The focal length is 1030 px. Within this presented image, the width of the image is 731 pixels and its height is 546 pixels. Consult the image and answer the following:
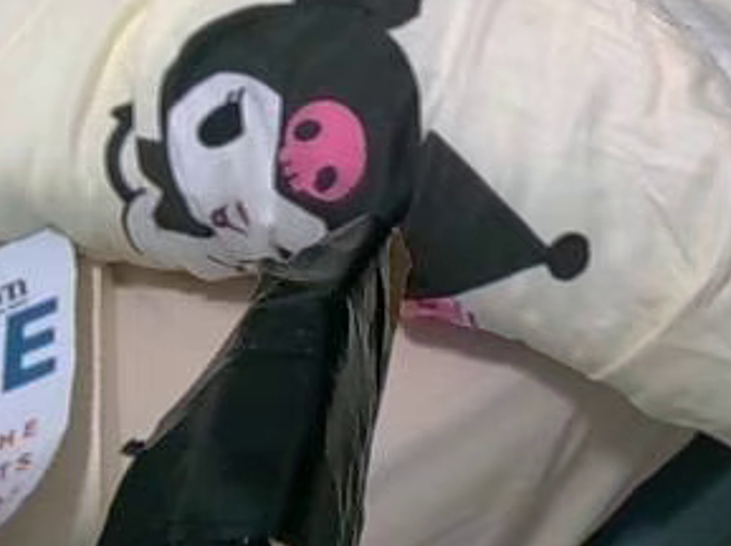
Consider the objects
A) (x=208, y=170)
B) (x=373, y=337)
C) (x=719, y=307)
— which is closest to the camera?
(x=373, y=337)

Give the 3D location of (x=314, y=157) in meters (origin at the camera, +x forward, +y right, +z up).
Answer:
(0.420, -0.019, 0.047)

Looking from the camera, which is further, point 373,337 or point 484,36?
point 484,36

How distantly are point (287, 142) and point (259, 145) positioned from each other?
0.012 metres

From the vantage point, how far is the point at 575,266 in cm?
40.3

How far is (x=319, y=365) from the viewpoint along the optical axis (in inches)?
3.08

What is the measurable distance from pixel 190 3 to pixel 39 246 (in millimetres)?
130

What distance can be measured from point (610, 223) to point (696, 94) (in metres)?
0.064

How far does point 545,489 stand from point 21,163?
0.917 feet

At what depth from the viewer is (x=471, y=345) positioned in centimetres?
47.0

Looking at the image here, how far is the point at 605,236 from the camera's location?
398mm

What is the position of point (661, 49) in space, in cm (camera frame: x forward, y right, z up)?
(40.5, 12.1, 9.1)

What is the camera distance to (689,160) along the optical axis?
0.390m

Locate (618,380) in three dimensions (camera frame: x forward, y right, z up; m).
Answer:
(0.425, 0.104, -0.044)

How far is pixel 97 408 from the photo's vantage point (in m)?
0.464

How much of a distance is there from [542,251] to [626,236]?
1.31 inches

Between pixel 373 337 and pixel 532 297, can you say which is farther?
pixel 532 297

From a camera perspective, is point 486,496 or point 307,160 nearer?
point 307,160

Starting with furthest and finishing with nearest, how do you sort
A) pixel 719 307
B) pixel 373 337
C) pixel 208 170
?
pixel 208 170, pixel 719 307, pixel 373 337

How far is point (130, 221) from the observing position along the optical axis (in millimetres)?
464

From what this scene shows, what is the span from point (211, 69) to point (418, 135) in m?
0.096

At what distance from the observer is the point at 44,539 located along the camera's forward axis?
1.402 feet

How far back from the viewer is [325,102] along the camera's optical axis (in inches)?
16.59
